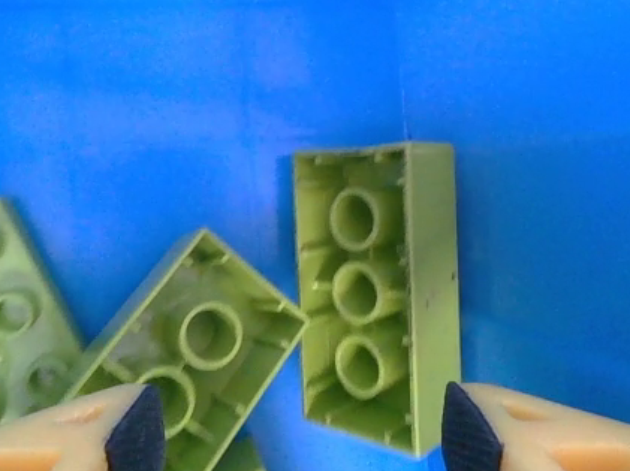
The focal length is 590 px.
Estimate the left/right move needed to align the gripper with the lime green studded plastic brick at (374, 210). right: 15 mm
Going 20 mm along the direction the fingers point: short of the lime green studded plastic brick at (374, 210) still? Answer yes or no. yes
Figure out if the end effector must move up or down in its own image frame to point at the lime green studded plastic brick at (374, 210). up
